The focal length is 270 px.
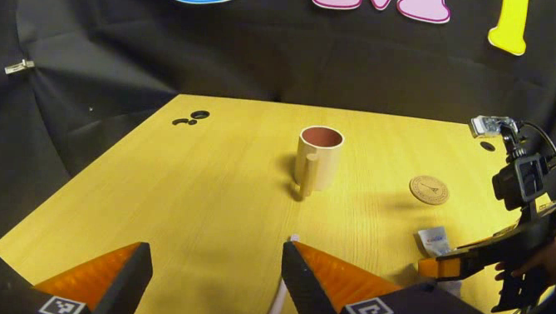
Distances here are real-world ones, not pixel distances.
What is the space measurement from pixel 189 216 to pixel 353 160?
1.166ft

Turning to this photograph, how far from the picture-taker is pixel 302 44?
60.4cm

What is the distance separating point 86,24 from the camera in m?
0.52

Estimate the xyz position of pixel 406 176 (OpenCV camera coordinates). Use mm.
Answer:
(273, 51, 514)

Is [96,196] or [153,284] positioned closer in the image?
[153,284]

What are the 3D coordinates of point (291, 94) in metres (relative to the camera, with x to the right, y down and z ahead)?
(0.041, -0.196, 0.730)

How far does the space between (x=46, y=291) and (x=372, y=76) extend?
738 millimetres

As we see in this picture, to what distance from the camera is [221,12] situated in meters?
0.55

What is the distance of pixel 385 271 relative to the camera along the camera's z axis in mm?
322

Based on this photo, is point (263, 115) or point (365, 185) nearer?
point (365, 185)

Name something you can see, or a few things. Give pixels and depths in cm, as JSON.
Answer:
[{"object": "round cork coaster", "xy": [428, 190], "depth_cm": 47.2}, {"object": "tube", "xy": [432, 237], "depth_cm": 36.6}, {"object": "white toothbrush", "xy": [279, 298], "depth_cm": 28.1}, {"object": "beige cup", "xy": [324, 154], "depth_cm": 42.6}]

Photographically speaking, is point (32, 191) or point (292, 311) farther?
point (32, 191)

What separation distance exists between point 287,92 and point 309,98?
2.51 inches

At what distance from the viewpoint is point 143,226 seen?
1.157 ft

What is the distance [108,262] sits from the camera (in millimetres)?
103

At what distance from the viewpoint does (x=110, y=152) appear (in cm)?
50.8

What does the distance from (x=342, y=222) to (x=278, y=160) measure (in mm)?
204

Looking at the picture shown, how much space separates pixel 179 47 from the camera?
63.2 cm
